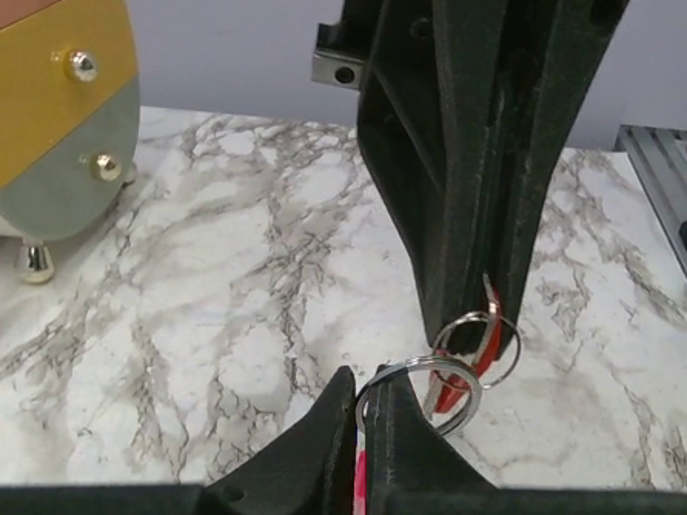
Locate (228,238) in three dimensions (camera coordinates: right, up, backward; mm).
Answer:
(-96, 15, -523)

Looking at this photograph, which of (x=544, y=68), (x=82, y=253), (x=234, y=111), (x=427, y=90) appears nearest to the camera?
(x=544, y=68)

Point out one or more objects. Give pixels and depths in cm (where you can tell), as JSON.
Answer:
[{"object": "thin metal keyring", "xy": [430, 386]}, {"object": "key", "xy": [490, 347], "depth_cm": 13.5}, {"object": "round cabinet", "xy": [14, 82], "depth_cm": 40.0}]

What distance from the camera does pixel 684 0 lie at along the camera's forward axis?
62.7 centimetres

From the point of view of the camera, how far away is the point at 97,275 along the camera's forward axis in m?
0.480

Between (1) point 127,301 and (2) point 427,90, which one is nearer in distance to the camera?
(2) point 427,90

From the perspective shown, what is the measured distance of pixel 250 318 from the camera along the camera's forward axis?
442 mm

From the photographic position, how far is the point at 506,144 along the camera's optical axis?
134 millimetres

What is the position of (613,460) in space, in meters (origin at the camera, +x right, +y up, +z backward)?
(0.162, -0.121, -0.341)

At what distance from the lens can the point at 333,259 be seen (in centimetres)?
50.1

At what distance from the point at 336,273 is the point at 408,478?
40.9 cm

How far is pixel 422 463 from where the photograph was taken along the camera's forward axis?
0.272 ft

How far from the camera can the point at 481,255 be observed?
0.441 feet

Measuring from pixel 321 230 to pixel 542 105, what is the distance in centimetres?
40.9

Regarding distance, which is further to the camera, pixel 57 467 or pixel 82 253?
pixel 82 253

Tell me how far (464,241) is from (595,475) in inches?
10.50

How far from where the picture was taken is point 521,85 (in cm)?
13.5

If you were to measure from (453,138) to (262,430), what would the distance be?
27.1 cm
